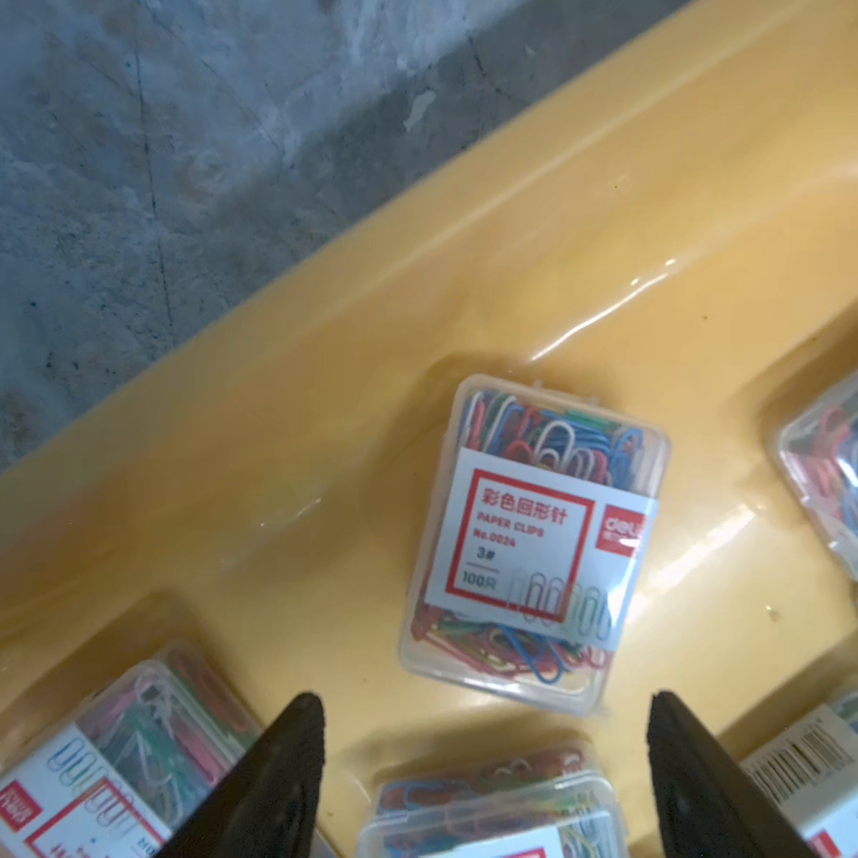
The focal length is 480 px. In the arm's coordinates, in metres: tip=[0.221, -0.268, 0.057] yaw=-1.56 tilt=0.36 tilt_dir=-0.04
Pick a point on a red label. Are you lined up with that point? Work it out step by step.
Red label: at (623, 525)
Spot straight below the gripper: (482, 652)
Gap right in the picture ≈ 0.033 m
Gap up in the picture ≈ 0.029 m
Picture right, in the arm's axes = (cos(yaw), sin(yaw)) = (cos(-1.56), sin(-1.56)) = (0.011, -1.000)
Picture up, in the arm's axes = (-sin(yaw), cos(yaw)) = (1.000, 0.011)
Move = gap right · picture right + gap up · picture up = 0.033 · (0.011, -1.000) + 0.029 · (1.000, 0.011) = (0.029, -0.033) m
New position = tip + move = (0.221, -0.268) + (0.029, -0.033) = (0.250, -0.301) m
Length of the move = √(0.029² + (-0.033)²) = 0.044 m
Lined up (within 0.02 m)? 0.044 ≥ 0.02, so no
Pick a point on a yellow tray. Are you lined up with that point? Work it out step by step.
Yellow tray: at (690, 239)
Spot straight below the gripper: (482, 652)
Gap right in the picture ≈ 0.056 m
Gap up in the picture ≈ 0.094 m
Picture right, in the arm's axes = (cos(yaw), sin(yaw)) = (cos(-1.56), sin(-1.56)) = (0.011, -1.000)
Picture up, in the arm's axes = (-sin(yaw), cos(yaw)) = (1.000, 0.011)
Move = gap right · picture right + gap up · picture up = 0.056 · (0.011, -1.000) + 0.094 · (1.000, 0.011) = (0.095, -0.055) m
New position = tip + move = (0.221, -0.268) + (0.095, -0.055) = (0.316, -0.323) m
Length of the move = √(0.095² + (-0.055)²) = 0.110 m
Lined up (within 0.02 m)? 0.110 ≥ 0.02, so no
